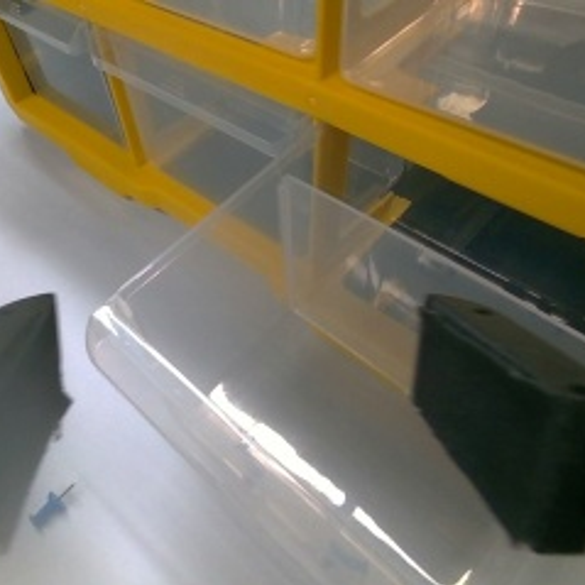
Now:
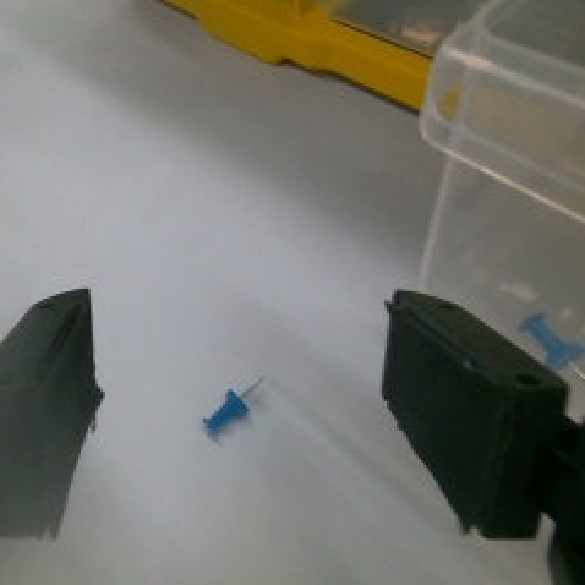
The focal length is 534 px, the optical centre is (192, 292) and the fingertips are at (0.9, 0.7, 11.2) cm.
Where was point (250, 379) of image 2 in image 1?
[68, 482]
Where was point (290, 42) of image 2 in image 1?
[130, 188]
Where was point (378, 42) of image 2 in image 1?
[192, 196]
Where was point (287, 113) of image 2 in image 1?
[130, 244]
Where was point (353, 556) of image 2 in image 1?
out of view
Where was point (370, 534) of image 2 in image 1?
out of view
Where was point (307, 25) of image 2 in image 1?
[142, 176]
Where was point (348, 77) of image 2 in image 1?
[174, 217]
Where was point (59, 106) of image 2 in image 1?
out of view
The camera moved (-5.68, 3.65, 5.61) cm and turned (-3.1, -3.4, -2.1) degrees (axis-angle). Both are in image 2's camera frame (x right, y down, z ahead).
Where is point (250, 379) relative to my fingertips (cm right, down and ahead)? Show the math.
Same point in image 1: (68, 482)
Lens distortion: small
Corrected for the turn = (68, 482) rotated by (3.1, 3.4, 2.1) degrees = (97, 444)
Shift in x = 97 - 250 = -153 px
Pixels from centre = 97 - 192 = -95 px
Depth = (focal length * move right - pixels from centre * move ahead) / shift = (534 * (-5.68) - (-95) * 5.61) / (-153) = (-3033.12 - (-532.95)) / (-153) = -2500.17 / (-153) = 16.3 cm
Right of the camera = (x - centre x) * depth / focal length = (250 - 192) * 16.3 / 534 = 1.8 cm
Down from the camera = (y - centre y) * depth / focal length = (379 - 292) * 16.3 / 534 = 2.7 cm
From the fingertips = (right, down, depth) - fingertips = (1.8, 2.7, 16.3) - (0.9, 0.7, 11.2) = (0.9, 2.0, 5.1) cm
Between the fingers? no
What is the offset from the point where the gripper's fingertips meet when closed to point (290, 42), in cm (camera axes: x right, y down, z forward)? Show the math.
Same point in image 1: (130, 188)
Lens distortion: small
Corrected for the turn = (130, 188) rotated by (3.1, 3.4, 2.1) degrees = (166, 157)
Shift in x = 166 - 290 = -124 px
Pixels from centre = 166 - 192 = -26 px
Depth = (focal length * move right - pixels from centre * move ahead) / shift = (534 * (-5.68) - (-26) * 5.61) / (-124) = (-3033.12 - (-145.86)) / (-124) = -2887.26 / (-124) = 23.3 cm
Right of the camera = (x - centre x) * depth / focal length = (290 - 192) * 23.3 / 534 = 4.3 cm
Down from the camera = (y - centre y) * depth / focal length = (42 - 292) * 23.3 / 534 = -10.9 cm
From the fingertips = (right, down, depth) - fingertips = (4.3, -10.9, 23.3) - (0.9, 0.7, 11.2) = (3.4, -11.6, 12.1) cm
Between the fingers? no
